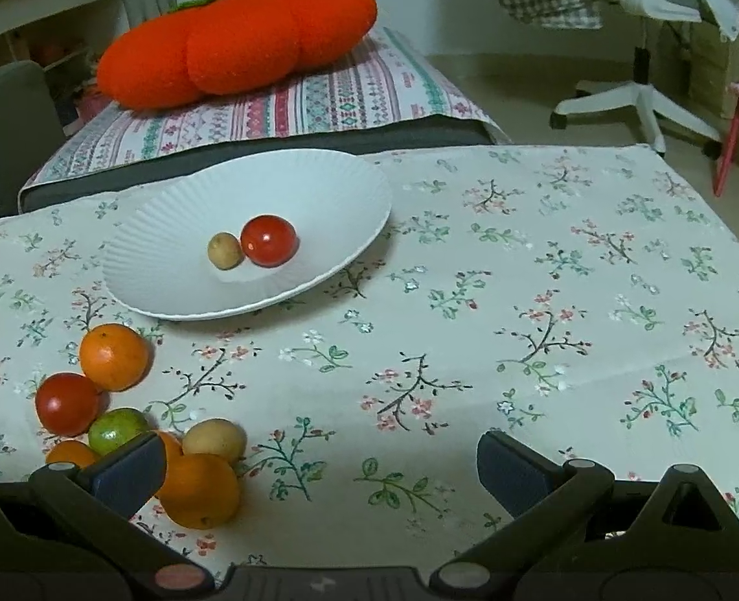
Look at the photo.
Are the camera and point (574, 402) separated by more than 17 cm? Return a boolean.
true

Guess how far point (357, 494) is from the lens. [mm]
~204 mm

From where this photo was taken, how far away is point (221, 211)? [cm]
~38.1 cm

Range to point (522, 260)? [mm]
~327 mm

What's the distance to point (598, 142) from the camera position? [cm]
~122.6 cm

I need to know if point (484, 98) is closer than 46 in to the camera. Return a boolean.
false

